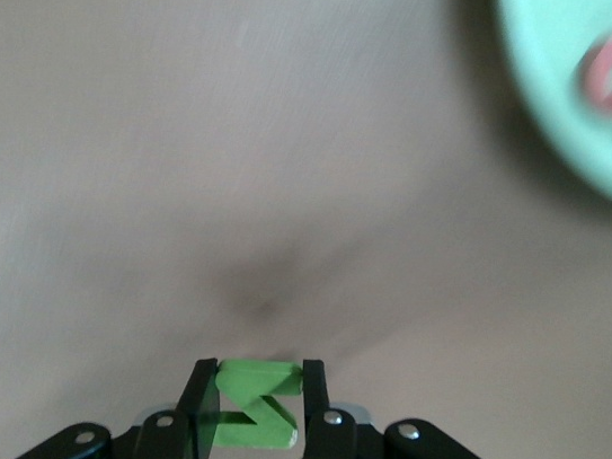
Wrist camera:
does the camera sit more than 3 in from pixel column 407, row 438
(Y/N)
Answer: Y
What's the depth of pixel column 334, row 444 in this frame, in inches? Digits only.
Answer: 4.1
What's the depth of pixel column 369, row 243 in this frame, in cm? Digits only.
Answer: 18.2
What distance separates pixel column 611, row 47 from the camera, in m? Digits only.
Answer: 0.173
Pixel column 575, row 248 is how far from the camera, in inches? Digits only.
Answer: 7.6
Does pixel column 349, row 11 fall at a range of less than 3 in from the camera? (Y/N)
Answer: N
